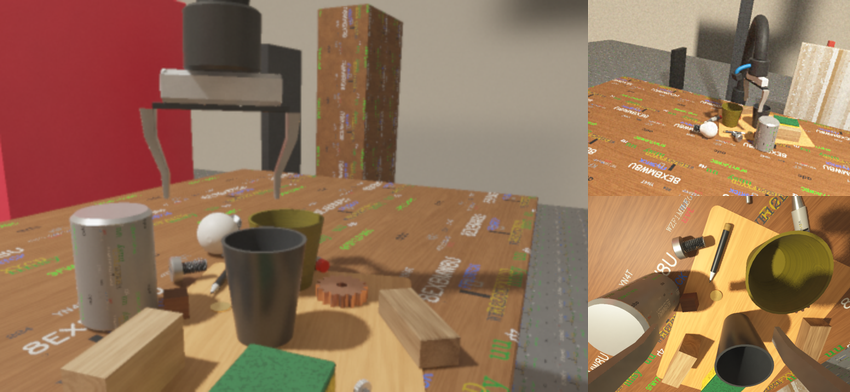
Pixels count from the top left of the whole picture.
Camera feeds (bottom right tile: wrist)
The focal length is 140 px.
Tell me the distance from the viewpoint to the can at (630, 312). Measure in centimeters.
13 cm
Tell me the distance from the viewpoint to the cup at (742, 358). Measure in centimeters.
22 cm
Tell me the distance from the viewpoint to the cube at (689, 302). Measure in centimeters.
22 cm
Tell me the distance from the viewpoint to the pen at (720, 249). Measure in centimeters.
20 cm
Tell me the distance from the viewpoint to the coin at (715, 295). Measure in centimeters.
24 cm
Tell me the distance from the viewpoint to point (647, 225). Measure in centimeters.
20 cm
